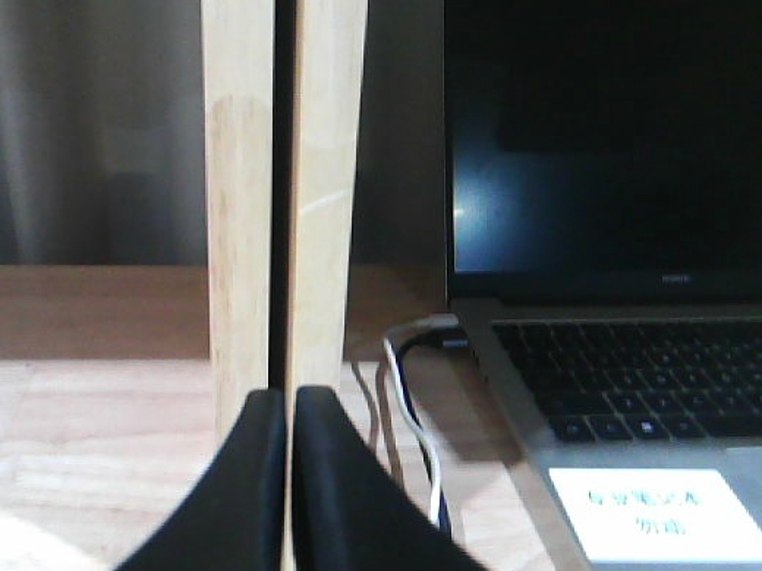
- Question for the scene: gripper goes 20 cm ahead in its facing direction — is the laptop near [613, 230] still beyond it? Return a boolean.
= True
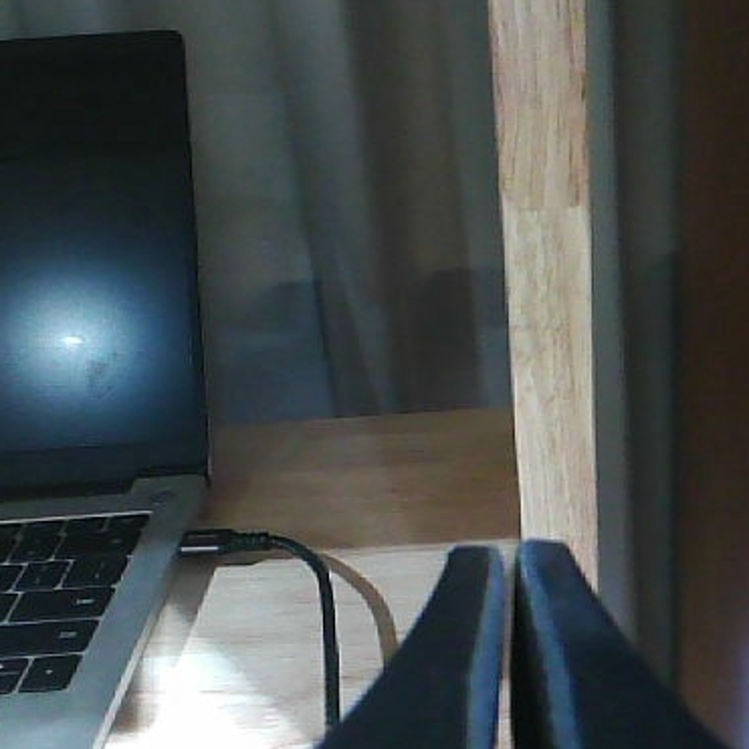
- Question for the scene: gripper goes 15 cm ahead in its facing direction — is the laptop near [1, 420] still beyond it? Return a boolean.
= True
